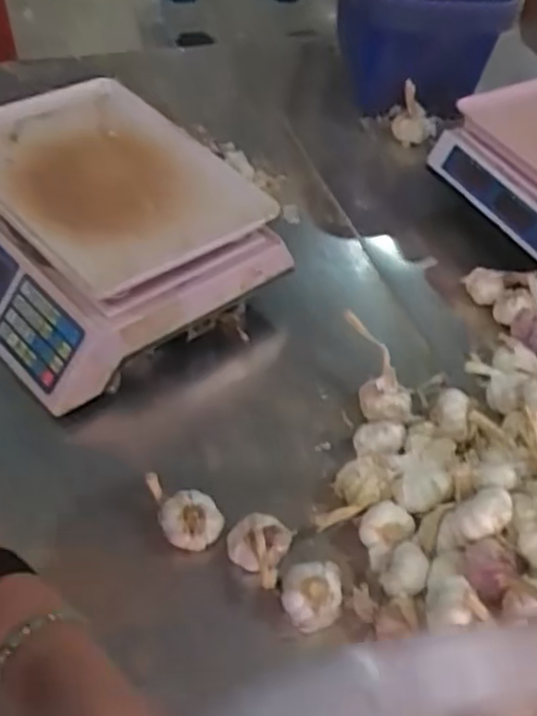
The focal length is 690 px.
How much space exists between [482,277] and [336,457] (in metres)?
0.331

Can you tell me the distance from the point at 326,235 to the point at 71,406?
0.443 metres

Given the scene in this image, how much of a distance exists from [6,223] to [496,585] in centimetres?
61.0

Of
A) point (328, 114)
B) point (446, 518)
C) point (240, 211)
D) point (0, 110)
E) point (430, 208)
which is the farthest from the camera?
point (328, 114)

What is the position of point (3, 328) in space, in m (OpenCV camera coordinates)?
(-0.275, -0.028, 0.754)

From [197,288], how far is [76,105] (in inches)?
12.39

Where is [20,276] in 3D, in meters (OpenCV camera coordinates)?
(-0.254, -0.080, 0.752)

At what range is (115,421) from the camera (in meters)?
0.749

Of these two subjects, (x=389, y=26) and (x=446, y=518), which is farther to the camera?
(x=389, y=26)

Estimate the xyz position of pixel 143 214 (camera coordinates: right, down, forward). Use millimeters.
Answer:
(-131, -149, 776)

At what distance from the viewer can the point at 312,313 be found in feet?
3.179

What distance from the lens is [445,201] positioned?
1.052 meters

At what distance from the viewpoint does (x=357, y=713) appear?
29.8cm

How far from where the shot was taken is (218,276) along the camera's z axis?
0.761 meters

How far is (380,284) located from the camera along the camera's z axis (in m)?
0.958

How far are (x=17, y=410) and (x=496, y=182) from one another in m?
0.636

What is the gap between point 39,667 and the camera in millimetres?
313

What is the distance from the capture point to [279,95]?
3.965 ft

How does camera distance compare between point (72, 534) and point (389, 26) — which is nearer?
point (72, 534)

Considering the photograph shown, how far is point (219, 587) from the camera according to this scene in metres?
0.616

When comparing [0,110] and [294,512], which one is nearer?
[294,512]

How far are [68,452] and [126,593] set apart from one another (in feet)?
0.552

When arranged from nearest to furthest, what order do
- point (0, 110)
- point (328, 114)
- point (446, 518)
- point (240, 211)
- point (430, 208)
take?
point (446, 518), point (240, 211), point (0, 110), point (430, 208), point (328, 114)
